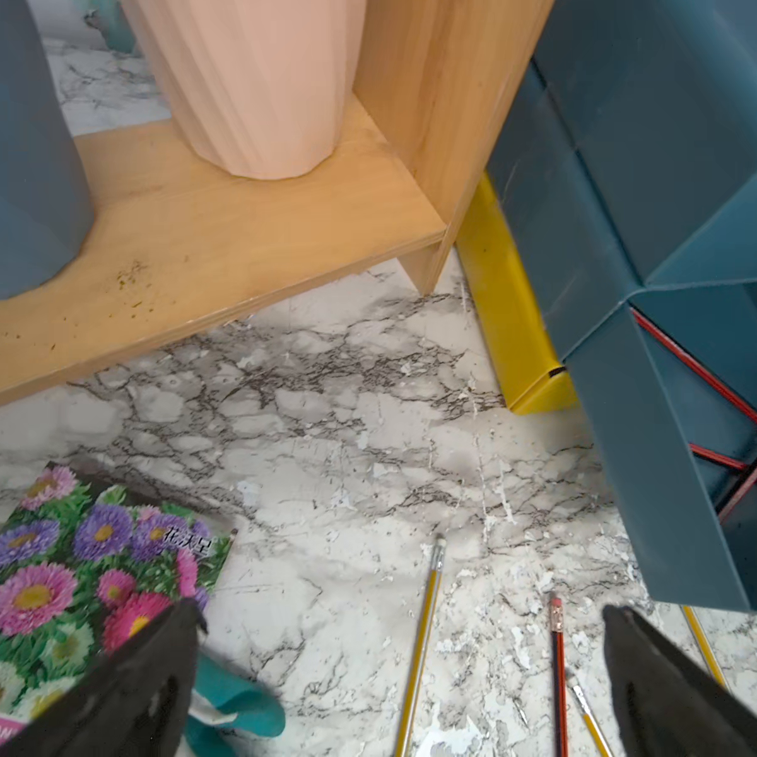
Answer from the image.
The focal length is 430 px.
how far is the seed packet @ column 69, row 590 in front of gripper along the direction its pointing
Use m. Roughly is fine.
The seed packet @ column 69, row 590 is 0.09 m ahead.
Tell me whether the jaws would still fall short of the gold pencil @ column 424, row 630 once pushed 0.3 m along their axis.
No.
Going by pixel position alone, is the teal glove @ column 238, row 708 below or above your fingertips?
In the photo, the teal glove @ column 238, row 708 is below the fingertips.
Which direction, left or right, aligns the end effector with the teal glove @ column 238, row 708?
Easy: left.
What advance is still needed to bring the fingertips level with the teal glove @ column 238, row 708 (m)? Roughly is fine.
0.06 m ahead.
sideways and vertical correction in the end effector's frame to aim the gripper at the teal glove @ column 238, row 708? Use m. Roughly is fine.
The alignment correction needed for the teal glove @ column 238, row 708 in the gripper frame is 0.08 m to the left and 0.15 m down.
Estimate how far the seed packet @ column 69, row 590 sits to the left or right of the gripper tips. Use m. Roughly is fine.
For the seed packet @ column 69, row 590: 0.17 m to the left.
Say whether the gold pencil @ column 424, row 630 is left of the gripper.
No.
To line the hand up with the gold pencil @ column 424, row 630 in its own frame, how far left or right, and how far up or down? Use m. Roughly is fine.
To line the gripper up with the gold pencil @ column 424, row 630 in its own frame, it should move 0.02 m to the right and 0.15 m down.
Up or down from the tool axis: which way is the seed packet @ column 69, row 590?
For pointing at the seed packet @ column 69, row 590, the required vertical shift in the gripper frame is down.
